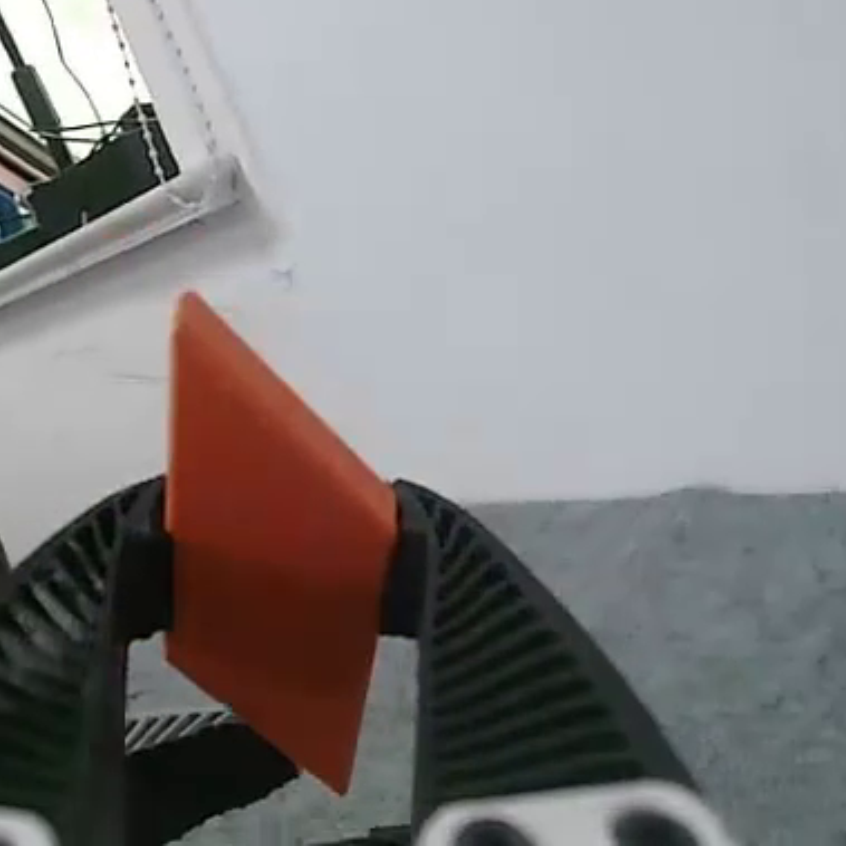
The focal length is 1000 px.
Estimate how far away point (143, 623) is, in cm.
11.7
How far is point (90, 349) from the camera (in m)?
0.91
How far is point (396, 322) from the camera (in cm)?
65.3
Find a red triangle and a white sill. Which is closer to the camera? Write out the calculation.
Red triangle: pixel (282, 521), depth: about 11.8 cm
White sill: pixel (206, 188), depth: about 68.7 cm
Comparison: 11.8 < 68.7
Answer: red triangle
